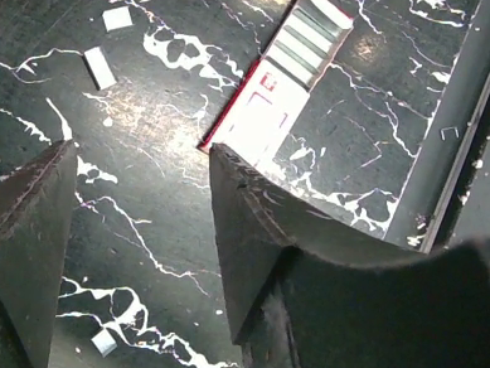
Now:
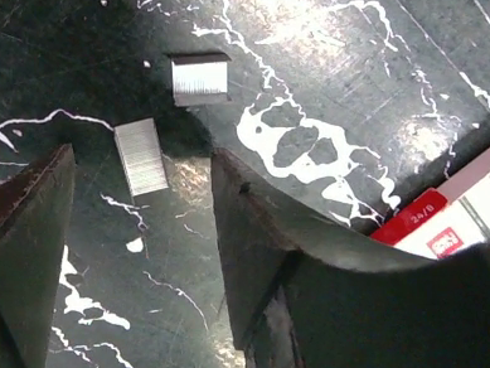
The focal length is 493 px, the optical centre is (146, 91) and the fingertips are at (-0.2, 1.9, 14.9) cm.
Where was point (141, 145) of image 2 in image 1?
[98, 63]
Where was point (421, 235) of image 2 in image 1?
[255, 79]
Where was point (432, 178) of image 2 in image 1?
[254, 56]
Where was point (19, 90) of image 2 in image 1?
[33, 42]
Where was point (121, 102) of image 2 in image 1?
[83, 41]
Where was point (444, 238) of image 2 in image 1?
[267, 79]
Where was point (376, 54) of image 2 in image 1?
out of view
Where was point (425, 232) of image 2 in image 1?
[256, 77]
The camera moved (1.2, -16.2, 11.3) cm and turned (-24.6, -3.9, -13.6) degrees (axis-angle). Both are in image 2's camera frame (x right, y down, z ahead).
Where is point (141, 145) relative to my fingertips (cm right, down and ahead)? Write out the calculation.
Match in image 1: (98, 63)
Lens distortion: small
With the camera's turn undone = (98, 63) rotated by (24.6, 3.9, 13.6) degrees = (164, -175)
Shift in y = -175 - 145 = -320 px
Pixels from centre = -175 - 91 = -266 px
Depth = (focal length × move down - pixels from centre × move ahead) / shift = (493 × (-16.2) - (-266) × 11.3) / (-320) = (-7986.6 - (-3005.8)) / (-320) = -4980.8 / (-320) = 15.6 cm
Right of the camera = (x - centre x) × depth / focal length = (141 - 146) × 15.6 / 493 = -0.2 cm
Down from the camera = (y - centre y) × depth / focal length = (145 - 91) × 15.6 / 493 = 1.7 cm
Offset = (right, down, depth) - fingertips = (-0.2, 1.7, 15.6) - (-0.2, 1.9, 14.9) = (0.0, -0.2, 0.7) cm
Between the fingers? maybe
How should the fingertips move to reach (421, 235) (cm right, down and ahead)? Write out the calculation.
Match in image 1: (255, 79)
Lens distortion: small
With the camera's turn undone = (255, 79) rotated by (24.6, 3.9, 13.6) degrees = (331, -114)
Shift in y = -114 - 235 = -349 px
Pixels from centre = -114 - 91 = -205 px
Depth = (focal length × move down - pixels from centre × move ahead) / shift = (493 × (-16.2) - (-205) × 11.3) / (-349) = (-7986.6 - (-2316.5)) / (-349) = -5670.1 / (-349) = 16.2 cm
Right of the camera = (x - centre x) × depth / focal length = (421 - 146) × 16.2 / 493 = 9.0 cm
Down from the camera = (y - centre y) × depth / focal length = (235 - 91) × 16.2 / 493 = 4.7 cm
Offset = (right, down, depth) - fingertips = (9.0, 4.7, 16.2) - (-0.2, 1.9, 14.9) = (9.2, 2.8, 1.3) cm
Between the fingers? no
